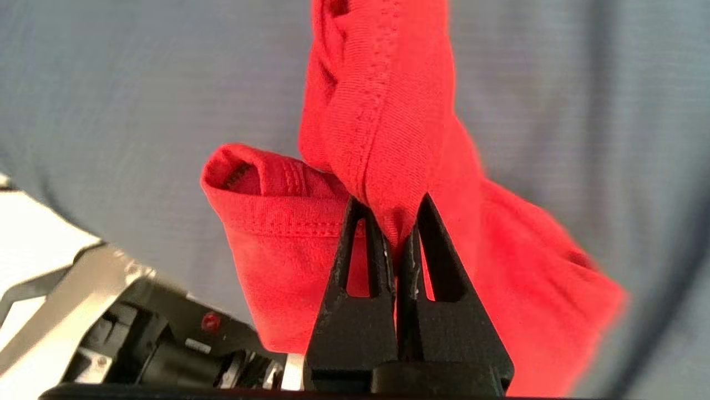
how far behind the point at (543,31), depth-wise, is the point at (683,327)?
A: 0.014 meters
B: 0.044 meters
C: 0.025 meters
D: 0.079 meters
B: 0.044 meters
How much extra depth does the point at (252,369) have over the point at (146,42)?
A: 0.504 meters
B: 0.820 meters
A: 0.504 meters
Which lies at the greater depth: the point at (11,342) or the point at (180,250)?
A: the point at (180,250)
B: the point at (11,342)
B: the point at (11,342)
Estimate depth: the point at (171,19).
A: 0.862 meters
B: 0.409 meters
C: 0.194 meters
C: 0.194 meters
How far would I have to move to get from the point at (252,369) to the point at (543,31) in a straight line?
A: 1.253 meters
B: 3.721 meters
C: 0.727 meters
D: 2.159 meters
C: 0.727 meters
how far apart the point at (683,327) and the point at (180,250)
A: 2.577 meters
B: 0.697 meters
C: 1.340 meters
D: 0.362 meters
D: 0.362 meters
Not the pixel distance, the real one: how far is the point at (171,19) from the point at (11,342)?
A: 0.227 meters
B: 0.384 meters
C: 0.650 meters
C: 0.650 meters
